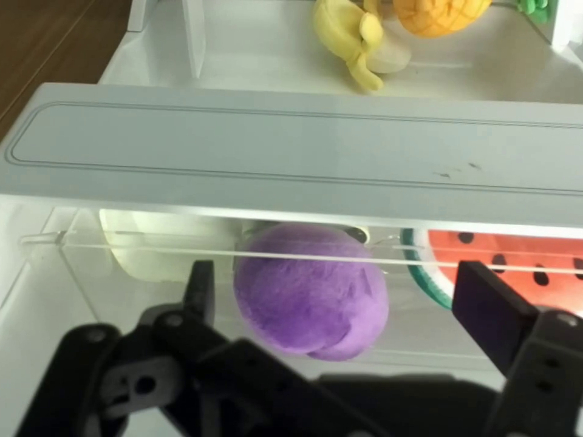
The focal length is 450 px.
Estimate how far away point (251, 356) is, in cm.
9.4
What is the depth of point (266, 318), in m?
0.21
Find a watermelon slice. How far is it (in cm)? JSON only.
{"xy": [554, 249], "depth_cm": 23.5}
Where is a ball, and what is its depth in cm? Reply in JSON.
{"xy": [310, 298], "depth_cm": 20.4}
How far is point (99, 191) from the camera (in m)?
0.19
